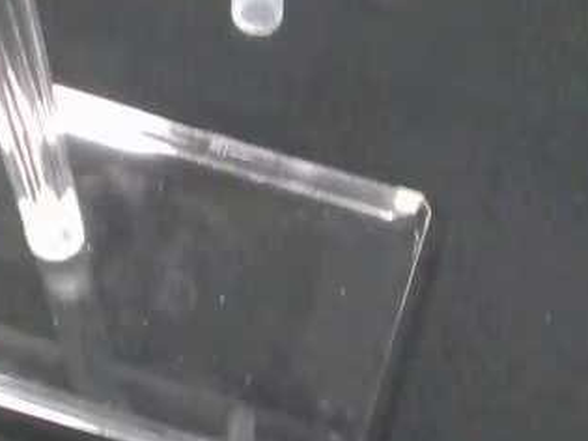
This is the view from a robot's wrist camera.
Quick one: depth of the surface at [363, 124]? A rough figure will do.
36 cm
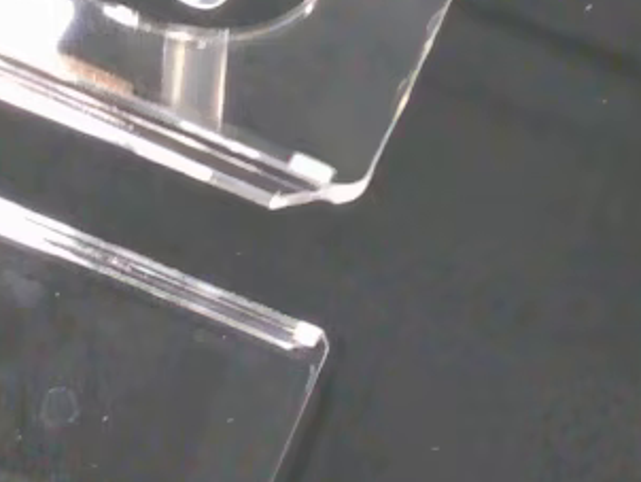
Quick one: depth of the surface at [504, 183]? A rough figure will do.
43 cm
